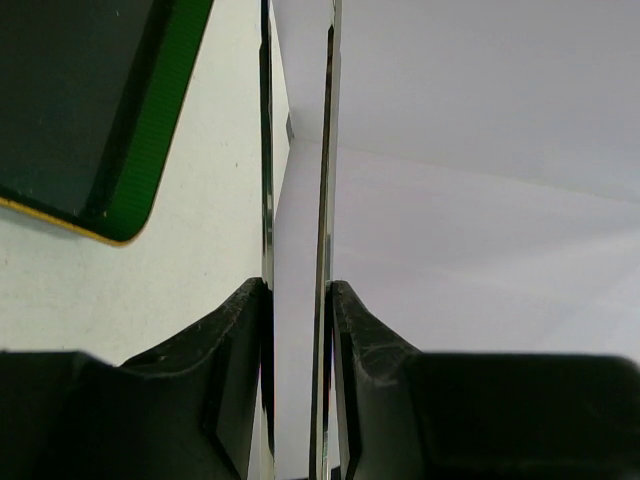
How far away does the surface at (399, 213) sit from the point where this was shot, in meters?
0.916 m.
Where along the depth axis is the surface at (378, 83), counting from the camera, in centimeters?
64.2 cm.
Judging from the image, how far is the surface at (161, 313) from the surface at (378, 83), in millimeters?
503 mm.
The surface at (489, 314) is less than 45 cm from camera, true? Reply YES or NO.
NO.
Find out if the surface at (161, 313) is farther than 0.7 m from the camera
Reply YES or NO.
NO.
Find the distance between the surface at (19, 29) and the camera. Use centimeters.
14.7 cm.
